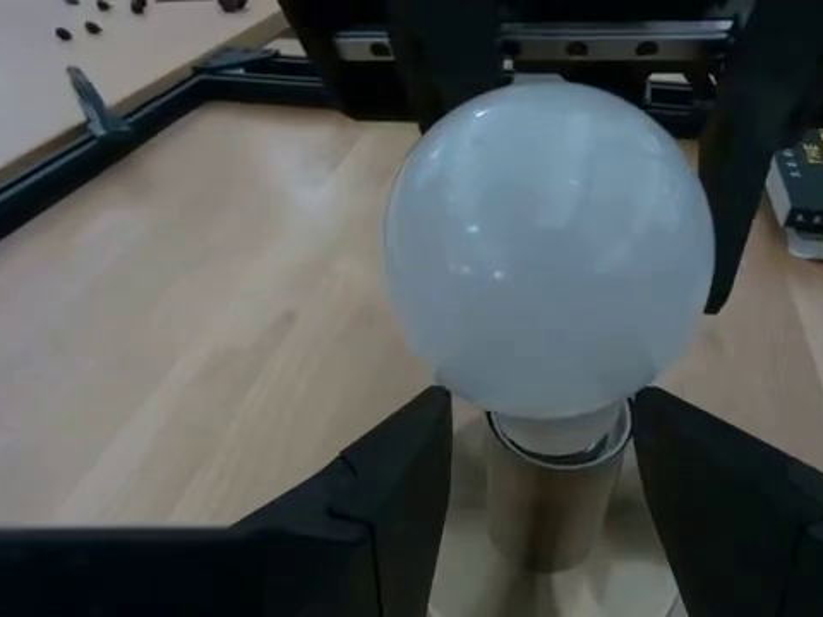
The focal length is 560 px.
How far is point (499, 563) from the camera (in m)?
0.197
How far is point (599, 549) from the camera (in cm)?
20.1
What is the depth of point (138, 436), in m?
0.235
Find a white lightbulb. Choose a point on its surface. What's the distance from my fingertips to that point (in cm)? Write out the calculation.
Where the fingertips would meet: at (542, 409), depth ≈ 11.0 cm
White lightbulb: at (549, 254), depth ≈ 8.5 cm
Forward = object depth − fingertip depth = 8.5 − 11.0 = -2.5 cm
Right of the fingertips ≈ -0.1 cm
Down from the fingertips ≈ -2.8 cm
Total distance = √(forward² + right² + down²) = √((-2.5)² + (-0.1)² + (-2.8)²) = 3.8 cm
